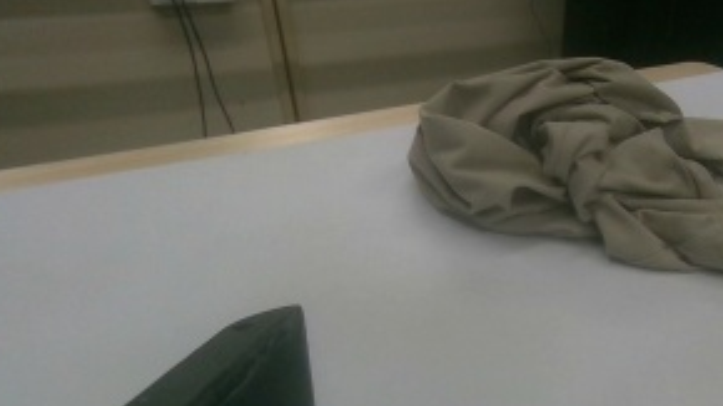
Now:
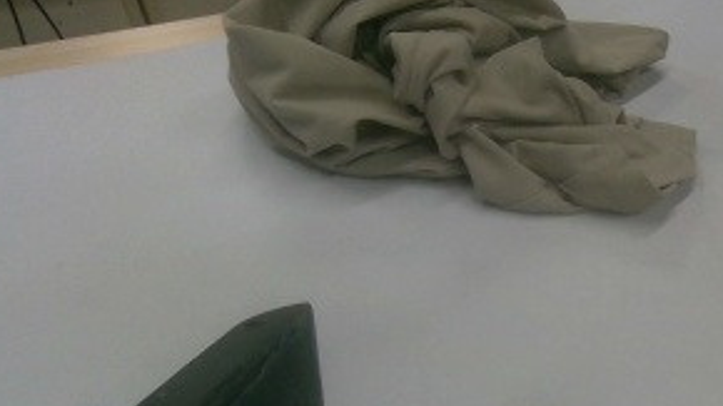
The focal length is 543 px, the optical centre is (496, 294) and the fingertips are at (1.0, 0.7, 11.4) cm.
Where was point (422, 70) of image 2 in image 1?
[570, 150]
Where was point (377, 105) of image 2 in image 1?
[530, 177]
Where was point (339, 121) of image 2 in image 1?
[501, 187]
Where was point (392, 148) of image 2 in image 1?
[538, 211]
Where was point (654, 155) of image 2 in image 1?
out of view
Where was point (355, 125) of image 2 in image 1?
[512, 191]
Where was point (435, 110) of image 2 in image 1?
[576, 182]
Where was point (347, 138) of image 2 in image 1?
[505, 201]
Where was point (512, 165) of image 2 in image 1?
[638, 228]
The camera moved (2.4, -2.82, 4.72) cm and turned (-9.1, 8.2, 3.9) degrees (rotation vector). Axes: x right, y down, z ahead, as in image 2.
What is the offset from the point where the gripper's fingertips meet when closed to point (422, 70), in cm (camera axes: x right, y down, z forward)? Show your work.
Same point in image 1: (570, 150)
Lens distortion: small
Corrected for the turn = (570, 150) rotated by (9.1, -8.2, -3.9) degrees = (480, 52)
Disparity in x = 480 - 422 = 58 px
Pixels from centre = 480 - 496 = -16 px
Depth = (focal length × move right - pixels from centre × move ahead) / disparity = (543 × 2.4 - (-16) × 4.72) / 58 = (1303.2 - (-75.52)) / 58 = 1378.72 / 58 = 23.8 cm
Right of the camera = (x - centre x) × depth / focal length = (422 - 496) × 23.8 / 543 = -3.2 cm
Down from the camera = (y - centre y) × depth / focal length = (70 - 294) × 23.8 / 543 = -9.8 cm
From the fingertips = (right, down, depth) - fingertips = (-3.2, -9.8, 23.8) - (1.0, 0.7, 11.4) = (-4.2, -10.5, 12.4) cm
Would the fingertips close on that exact spot? no
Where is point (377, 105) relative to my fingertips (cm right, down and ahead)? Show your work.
Same point in image 1: (530, 177)
Lens distortion: small
Corrected for the turn = (530, 177) rotated by (9.1, -8.2, -3.9) degrees = (440, 83)
Disparity in x = 440 - 377 = 63 px
Pixels from centre = 440 - 496 = -56 px
Depth = (focal length × move right - pixels from centre × move ahead) / disparity = (543 × 2.4 - (-56) × 4.72) / 63 = (1303.2 - (-264.32)) / 63 = 1567.52 / 63 = 24.9 cm
Right of the camera = (x - centre x) × depth / focal length = (377 - 496) × 24.9 / 543 = -5.5 cm
Down from the camera = (y - centre y) × depth / focal length = (105 - 294) × 24.9 / 543 = -8.7 cm
From the fingertips = (right, down, depth) - fingertips = (-5.5, -8.7, 24.9) - (1.0, 0.7, 11.4) = (-6.5, -9.4, 13.5) cm
Would the fingertips close on that exact spot? no
